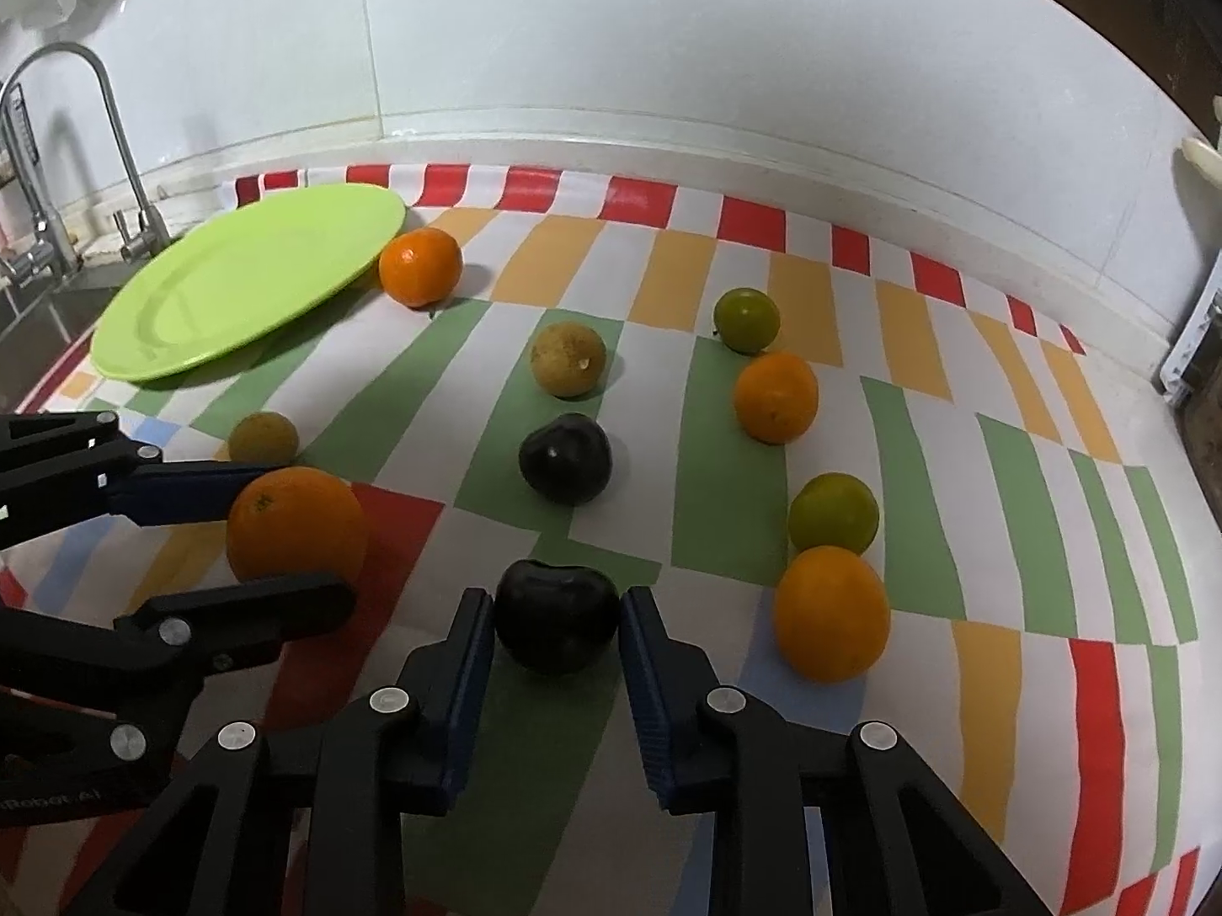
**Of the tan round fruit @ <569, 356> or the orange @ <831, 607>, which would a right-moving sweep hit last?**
the orange

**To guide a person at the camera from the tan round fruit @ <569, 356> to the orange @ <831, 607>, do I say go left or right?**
right

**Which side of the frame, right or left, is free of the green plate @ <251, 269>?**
right

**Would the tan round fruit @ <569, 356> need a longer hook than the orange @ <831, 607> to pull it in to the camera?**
yes

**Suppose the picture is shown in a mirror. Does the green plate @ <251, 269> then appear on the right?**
yes

